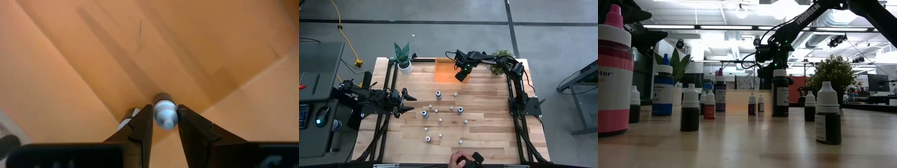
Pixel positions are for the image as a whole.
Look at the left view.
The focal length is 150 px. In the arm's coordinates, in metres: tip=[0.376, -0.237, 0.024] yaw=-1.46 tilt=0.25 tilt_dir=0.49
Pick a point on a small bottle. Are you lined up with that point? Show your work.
Small bottle: pixel (164, 113)
Where the gripper would land: (165, 110)
Gap right in the picture ≈ -0.001 m
Gap up in the picture ≈ 0.001 m
Picture right, in the arm's axes = (cos(yaw), sin(yaw)) = (cos(-1.46), sin(-1.46)) = (0.111, -0.994)
Picture up, in the arm's axes = (-sin(yaw), cos(yaw)) = (0.994, 0.111)
Move = gap right * picture right + gap up * picture up = -0.001 * (0.111, -0.994) + 0.001 * (0.994, 0.111) = (0.001, 0.001) m
Target = tip + move = (0.376, -0.237) + (0.001, 0.001) = (0.377, -0.236) m
Length of the move = sqrt(0.001^2 + 0.001^2) = 0.001 m
Lined up (within 0.02 m)? 0.001 < 0.02, so yes
